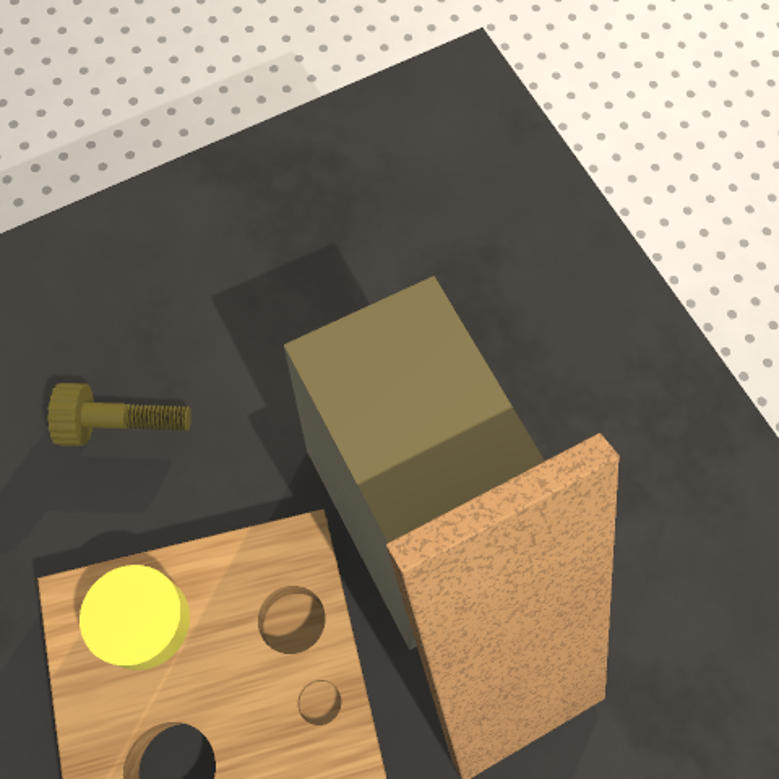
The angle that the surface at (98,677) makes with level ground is 0 deg.
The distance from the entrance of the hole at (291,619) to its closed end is 22mm.
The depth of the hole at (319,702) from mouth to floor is 8mm.
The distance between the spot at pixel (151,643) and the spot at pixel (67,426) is 113mm.
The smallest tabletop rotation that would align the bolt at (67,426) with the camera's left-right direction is 2 deg.
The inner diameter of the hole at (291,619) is 28mm.
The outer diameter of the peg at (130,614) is 39mm.
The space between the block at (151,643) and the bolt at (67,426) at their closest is 55mm.
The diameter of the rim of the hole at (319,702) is 18mm.
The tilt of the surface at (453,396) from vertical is 90 deg.
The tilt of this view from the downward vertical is 21 deg.
